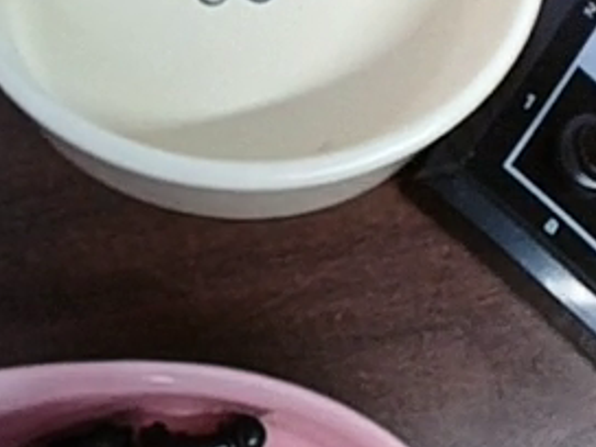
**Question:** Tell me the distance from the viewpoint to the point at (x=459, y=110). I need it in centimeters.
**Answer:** 13.2 centimeters.

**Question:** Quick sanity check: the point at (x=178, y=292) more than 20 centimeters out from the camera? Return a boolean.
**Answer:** False

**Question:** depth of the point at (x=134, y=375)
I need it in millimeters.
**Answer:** 111 millimeters.

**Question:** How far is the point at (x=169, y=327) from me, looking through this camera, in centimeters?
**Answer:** 15.8 centimeters.

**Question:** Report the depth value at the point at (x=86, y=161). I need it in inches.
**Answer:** 6.0 inches.

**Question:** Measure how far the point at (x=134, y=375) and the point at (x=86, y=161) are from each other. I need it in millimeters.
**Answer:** 60 millimeters.

